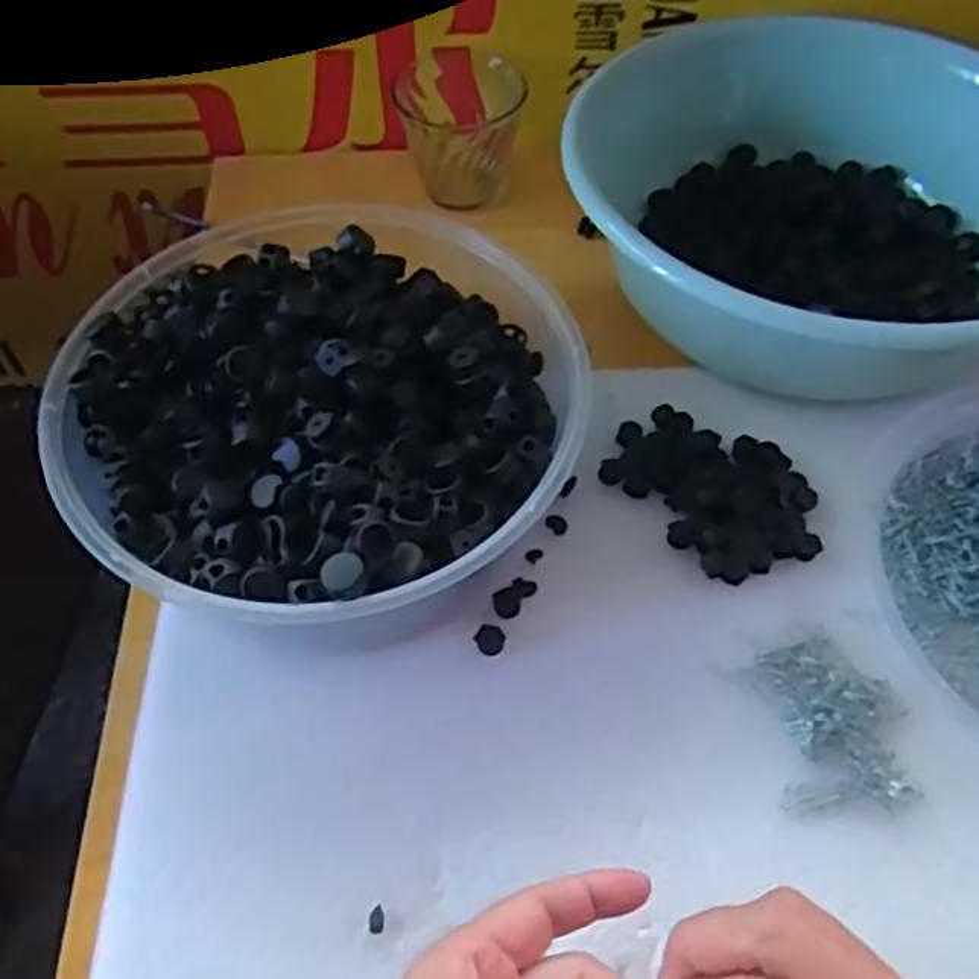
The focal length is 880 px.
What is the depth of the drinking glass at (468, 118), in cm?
62.4
